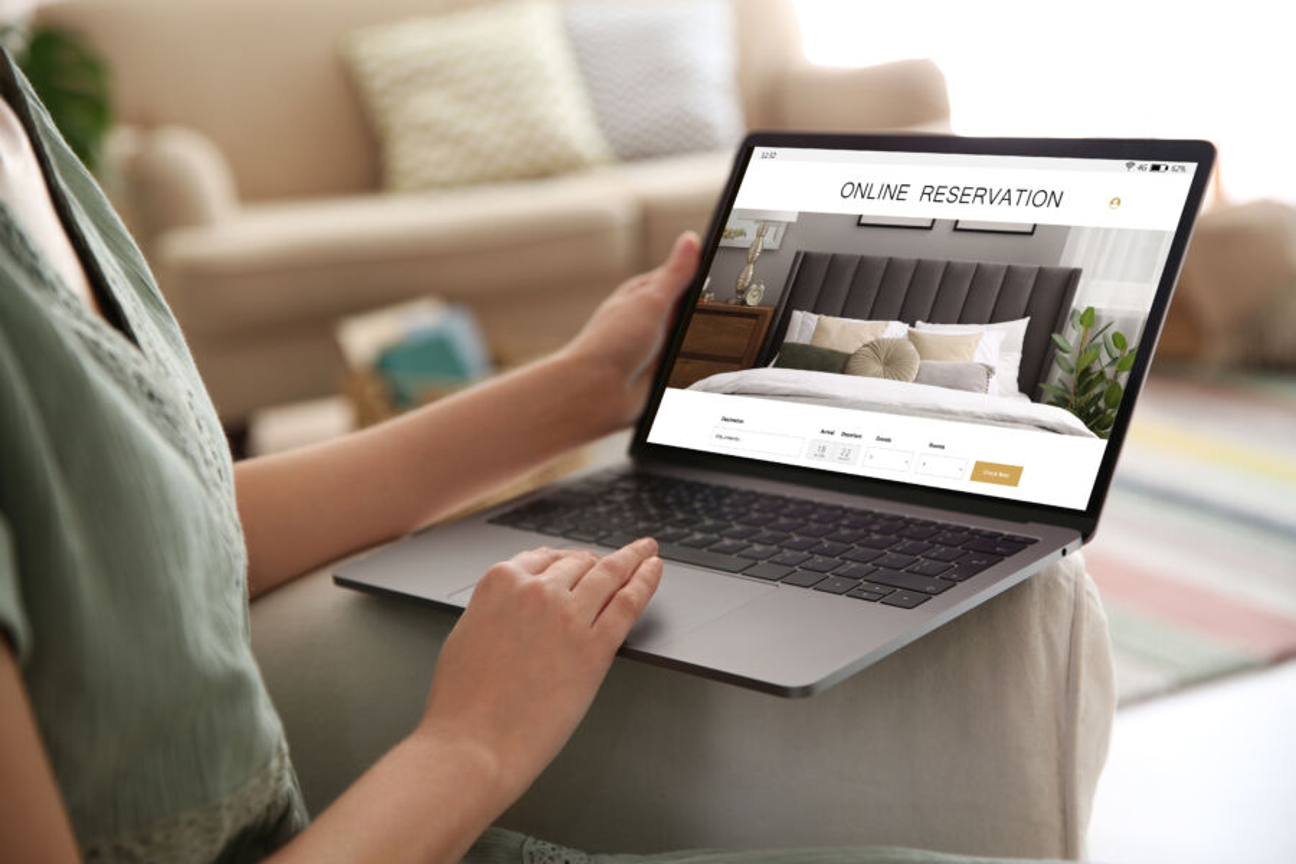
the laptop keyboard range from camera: 0.955 metres
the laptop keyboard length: 0.262 metres
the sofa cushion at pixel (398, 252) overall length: 0.625 metres
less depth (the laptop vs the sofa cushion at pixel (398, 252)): the laptop
